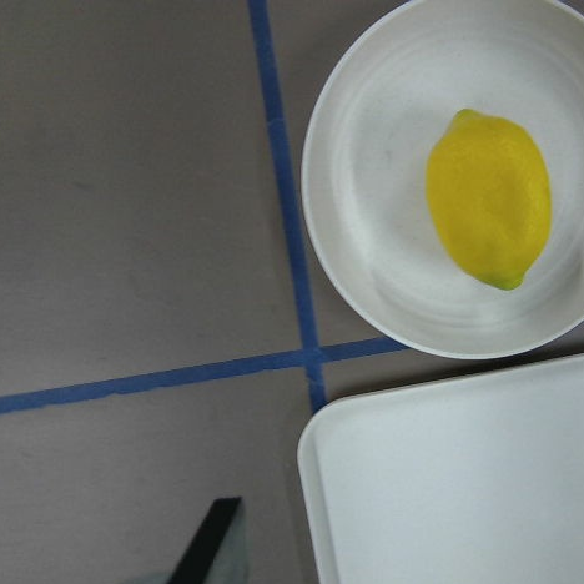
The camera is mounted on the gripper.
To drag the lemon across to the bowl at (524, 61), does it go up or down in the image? Up
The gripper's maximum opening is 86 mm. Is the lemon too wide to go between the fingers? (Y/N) N
